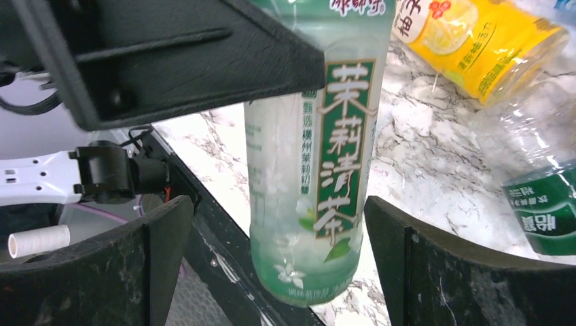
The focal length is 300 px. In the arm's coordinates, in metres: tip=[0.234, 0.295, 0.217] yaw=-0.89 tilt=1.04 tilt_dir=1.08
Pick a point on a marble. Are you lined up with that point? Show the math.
Marble: pixel (430, 176)
Going straight down, the gripper lands at: (276, 201)
Offset right in the picture ~ 0.044 m
Offset up in the picture ~ 0.012 m
Picture right, in the arm's axes = (cos(yaw), sin(yaw)) = (cos(-0.89), sin(-0.89)) = (0.629, -0.777)
Picture up, in the arm's axes = (-sin(yaw), cos(yaw)) = (0.777, 0.629)
Move = offset right * picture right + offset up * picture up = 0.044 * (0.629, -0.777) + 0.012 * (0.777, 0.629) = (0.037, -0.027) m
Goal = tip + move = (0.234, 0.295) + (0.037, -0.027) = (0.271, 0.268) m
Distance to move = sqrt(0.037**2 + (-0.027)**2) = 0.046 m
Lined up (within 0.02 m)? 0.046 >= 0.02, so no
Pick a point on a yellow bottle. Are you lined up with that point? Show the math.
Yellow bottle: pixel (486, 44)
Going straight down, the gripper lands at: (276, 201)
Offset right in the picture ~ 0.094 m
Offset up in the picture ~ 0.107 m
Picture right, in the arm's axes = (cos(yaw), sin(yaw)) = (cos(-0.89), sin(-0.89)) = (0.629, -0.777)
Picture up, in the arm's axes = (-sin(yaw), cos(yaw)) = (0.777, 0.629)
Move = offset right * picture right + offset up * picture up = 0.094 * (0.629, -0.777) + 0.107 * (0.777, 0.629) = (0.142, -0.006) m
Goal = tip + move = (0.234, 0.295) + (0.142, -0.006) = (0.376, 0.289) m
Distance to move = sqrt(0.142**2 + (-0.006)**2) = 0.142 m
Lined up (within 0.02 m)? 0.142 >= 0.02, so no
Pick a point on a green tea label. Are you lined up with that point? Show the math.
Green tea label: pixel (543, 197)
Going straight down, the gripper lands at: (276, 201)
Offset right in the picture ~ 0.123 m
Offset up in the picture ~ -0.003 m
Picture right, in the arm's axes = (cos(yaw), sin(yaw)) = (cos(-0.89), sin(-0.89)) = (0.629, -0.777)
Picture up, in the arm's axes = (-sin(yaw), cos(yaw)) = (0.777, 0.629)
Move = offset right * picture right + offset up * picture up = 0.123 * (0.629, -0.777) + (-0.003) * (0.777, 0.629) = (0.075, -0.097) m
Goal = tip + move = (0.234, 0.295) + (0.075, -0.097) = (0.309, 0.198) m
Distance to move = sqrt(0.075**2 + (-0.097)**2) = 0.123 m
Lined up (within 0.02 m)? 0.123 >= 0.02, so no
